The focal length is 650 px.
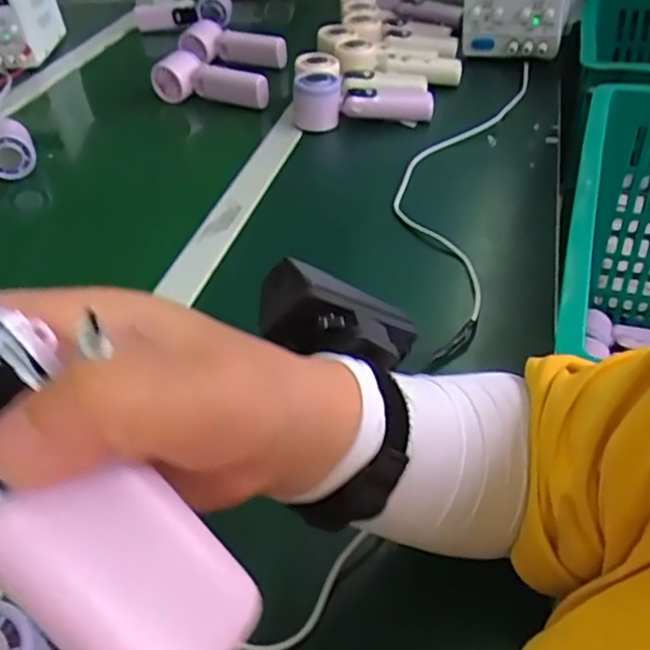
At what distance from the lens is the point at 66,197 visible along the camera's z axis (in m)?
1.064

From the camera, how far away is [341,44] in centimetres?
88.2

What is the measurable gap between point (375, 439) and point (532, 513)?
4.35 inches

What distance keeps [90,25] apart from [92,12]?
24 mm

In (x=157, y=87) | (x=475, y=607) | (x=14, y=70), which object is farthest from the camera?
(x=14, y=70)

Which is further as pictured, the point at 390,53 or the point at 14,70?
the point at 14,70

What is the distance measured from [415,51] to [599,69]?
0.272 m

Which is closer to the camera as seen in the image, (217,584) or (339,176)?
(217,584)

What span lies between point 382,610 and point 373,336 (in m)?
0.244

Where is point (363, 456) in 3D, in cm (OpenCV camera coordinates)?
(1.4, 4.7, 23.4)

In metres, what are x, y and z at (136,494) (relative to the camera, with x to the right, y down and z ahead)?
(-0.047, 0.042, 0.161)

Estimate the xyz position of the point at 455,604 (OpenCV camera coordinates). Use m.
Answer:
(0.085, 0.181, 0.420)

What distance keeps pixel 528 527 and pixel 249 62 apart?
0.907 m

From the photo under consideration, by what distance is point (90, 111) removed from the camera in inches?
48.24

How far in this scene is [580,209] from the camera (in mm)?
512

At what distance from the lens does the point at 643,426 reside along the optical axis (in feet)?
0.757

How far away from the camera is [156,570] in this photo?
160mm

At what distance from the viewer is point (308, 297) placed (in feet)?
0.828

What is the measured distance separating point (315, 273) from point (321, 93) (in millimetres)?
575

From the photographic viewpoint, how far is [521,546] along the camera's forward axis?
12.16 inches

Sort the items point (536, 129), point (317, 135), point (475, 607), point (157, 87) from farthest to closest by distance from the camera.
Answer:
point (157, 87)
point (317, 135)
point (536, 129)
point (475, 607)

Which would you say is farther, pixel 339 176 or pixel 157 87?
pixel 157 87

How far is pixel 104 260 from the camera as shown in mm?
1117
